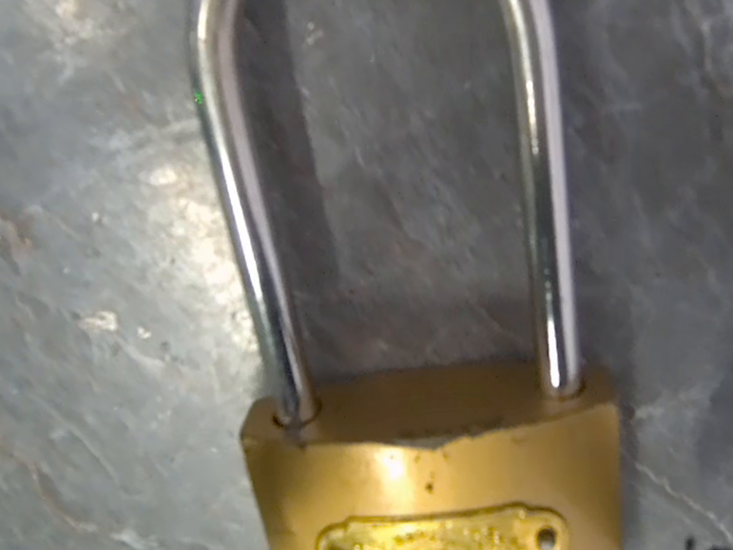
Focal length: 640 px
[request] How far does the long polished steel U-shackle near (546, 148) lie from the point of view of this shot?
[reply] approximately 81 mm
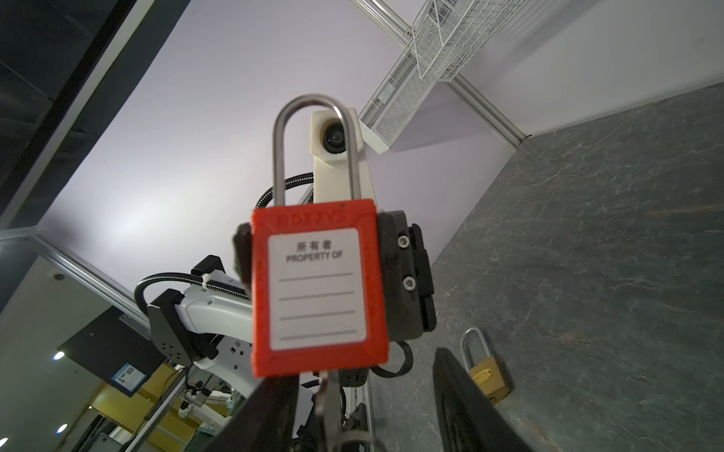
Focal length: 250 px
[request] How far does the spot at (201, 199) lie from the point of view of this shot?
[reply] approximately 721 mm
